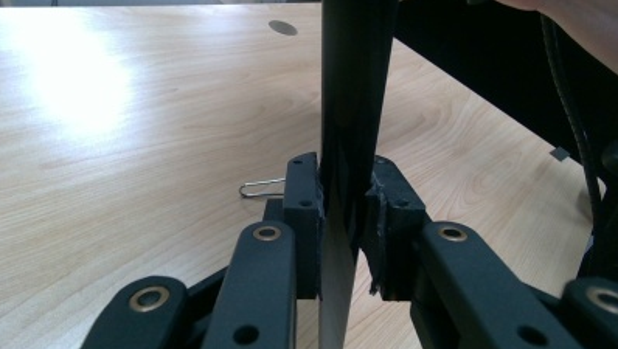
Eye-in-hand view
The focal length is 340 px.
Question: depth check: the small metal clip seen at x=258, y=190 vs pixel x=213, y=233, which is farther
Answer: the small metal clip seen at x=258, y=190

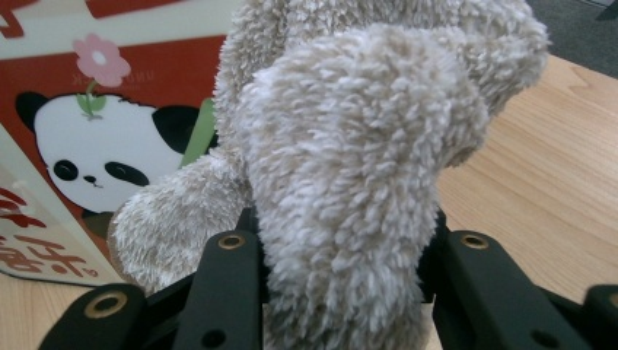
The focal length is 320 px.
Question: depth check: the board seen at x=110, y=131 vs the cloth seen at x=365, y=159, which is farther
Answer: the board

